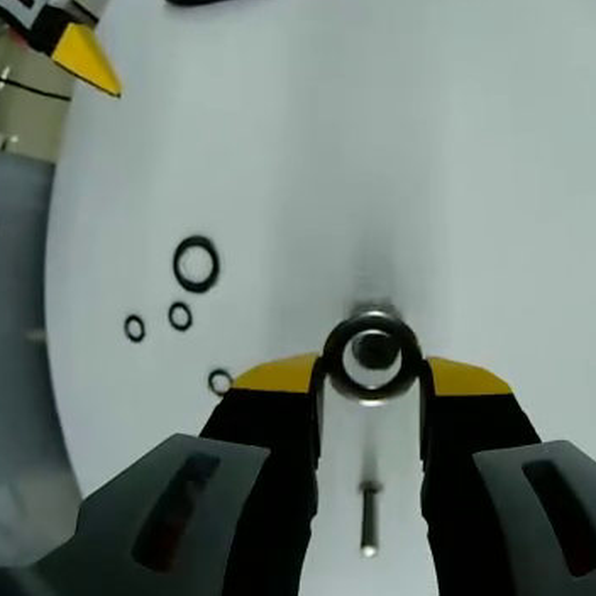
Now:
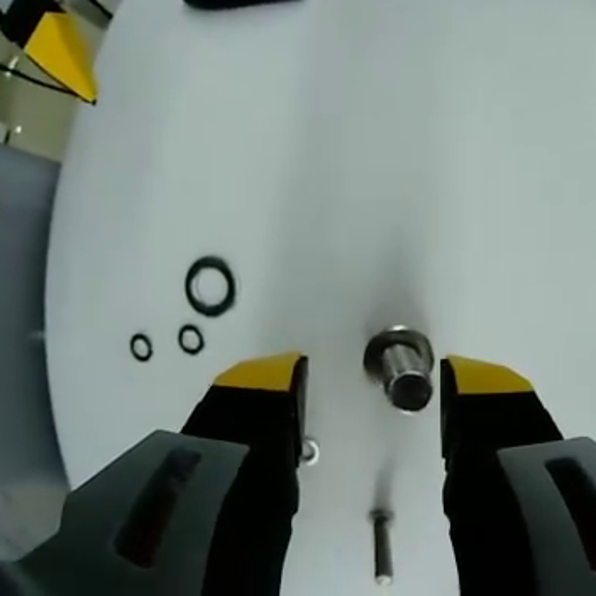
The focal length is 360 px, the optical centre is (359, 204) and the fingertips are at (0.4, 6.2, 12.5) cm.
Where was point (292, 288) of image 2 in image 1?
[275, 267]
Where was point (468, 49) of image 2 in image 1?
[441, 30]
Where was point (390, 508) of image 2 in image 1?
[379, 481]
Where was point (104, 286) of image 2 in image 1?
[99, 273]
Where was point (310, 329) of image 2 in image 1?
[296, 310]
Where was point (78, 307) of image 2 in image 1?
[76, 295]
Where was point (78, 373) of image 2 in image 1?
[78, 359]
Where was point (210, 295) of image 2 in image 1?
[197, 273]
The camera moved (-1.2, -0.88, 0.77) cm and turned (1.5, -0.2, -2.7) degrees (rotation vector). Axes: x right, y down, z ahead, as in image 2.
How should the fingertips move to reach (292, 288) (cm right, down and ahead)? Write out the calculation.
In image 1: (275, 267)
Lens distortion: small
Without the rotation = (275, 267) rotated by (-1.5, 0.2, 2.7) degrees = (273, 273)
Parallax in x = 273 − 292 = -19 px
Pixels from centre = 273 − 359 = -86 px
Depth = (focal length × move right − pixels from centre × move ahead) ÷ parallax = (360 × (-1.2) − (-86) × 0.77) ÷ (-19) = (-432 − (-66.22)) ÷ (-19) = -365.78 ÷ (-19) = 19.3 cm
Right of the camera ≈ -3.7 cm
Down from the camera ≈ 4.7 cm
From the fingertips = (right, down, depth) − fingertips = (-3.7, 4.7, 19.3) − (0.4, 6.2, 12.5) = (-4.1, -1.5, 6.8) cm
Between the fingers? no
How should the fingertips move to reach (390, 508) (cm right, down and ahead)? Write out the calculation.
In image 1: (379, 481)
Lens distortion: too large to triangulate
Estimated depth ≈ 16.1 cm
Right of the camera ≈ 1.9 cm
Down from the camera ≈ 18.7 cm
From the fingertips = (right, down, depth) − fingertips = (1.9, 18.7, 16.1) − (0.4, 6.2, 12.5) = (1.5, 12.5, 3.6) cm
Between the fingers? no
